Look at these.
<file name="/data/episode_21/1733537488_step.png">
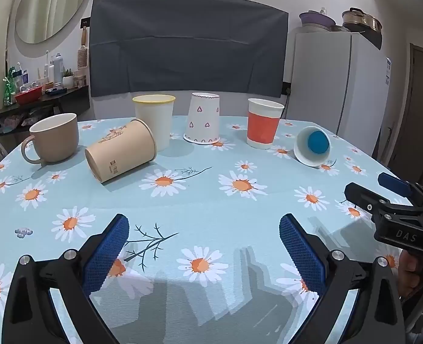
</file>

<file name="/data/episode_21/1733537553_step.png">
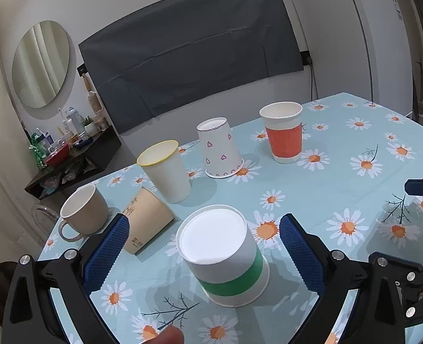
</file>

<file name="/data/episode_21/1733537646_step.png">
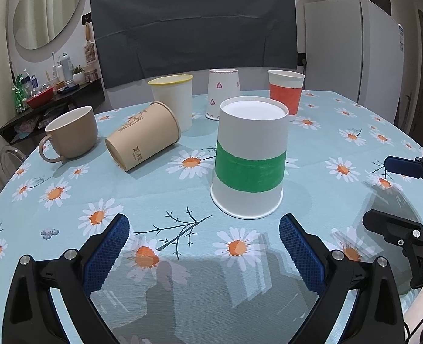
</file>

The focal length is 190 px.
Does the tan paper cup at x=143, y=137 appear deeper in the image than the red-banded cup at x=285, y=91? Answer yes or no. no
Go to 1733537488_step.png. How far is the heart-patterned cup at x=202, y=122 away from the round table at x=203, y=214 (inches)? 7.7 in
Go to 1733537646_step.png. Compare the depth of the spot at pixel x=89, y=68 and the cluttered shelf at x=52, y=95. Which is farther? the spot at pixel x=89, y=68
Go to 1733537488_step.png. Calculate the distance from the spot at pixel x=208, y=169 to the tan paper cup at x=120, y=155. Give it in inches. 5.0 in
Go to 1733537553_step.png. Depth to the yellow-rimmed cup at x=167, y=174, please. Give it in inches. 11.0 in
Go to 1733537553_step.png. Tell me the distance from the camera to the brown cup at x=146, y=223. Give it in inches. 9.2 in
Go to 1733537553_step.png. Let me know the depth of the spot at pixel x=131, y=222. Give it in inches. 8.9 in
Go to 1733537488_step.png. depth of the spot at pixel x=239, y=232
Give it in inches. 7.1 in
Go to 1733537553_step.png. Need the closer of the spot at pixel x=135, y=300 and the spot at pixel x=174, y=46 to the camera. the spot at pixel x=135, y=300
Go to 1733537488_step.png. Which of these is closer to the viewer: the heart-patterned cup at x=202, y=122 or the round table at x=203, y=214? the round table
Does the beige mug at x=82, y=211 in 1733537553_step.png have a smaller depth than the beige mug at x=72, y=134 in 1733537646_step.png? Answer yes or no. no
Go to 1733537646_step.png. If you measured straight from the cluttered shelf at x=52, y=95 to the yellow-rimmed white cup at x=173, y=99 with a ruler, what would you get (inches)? 33.4 in
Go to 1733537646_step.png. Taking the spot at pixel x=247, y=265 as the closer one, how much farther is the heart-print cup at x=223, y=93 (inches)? 7.1 in
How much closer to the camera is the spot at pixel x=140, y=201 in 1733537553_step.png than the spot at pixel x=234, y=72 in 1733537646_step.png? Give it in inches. 2.2 in
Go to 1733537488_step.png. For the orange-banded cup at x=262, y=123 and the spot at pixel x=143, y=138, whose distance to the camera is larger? the orange-banded cup at x=262, y=123
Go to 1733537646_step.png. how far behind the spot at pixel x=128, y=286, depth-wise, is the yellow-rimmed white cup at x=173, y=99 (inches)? 5.9 in
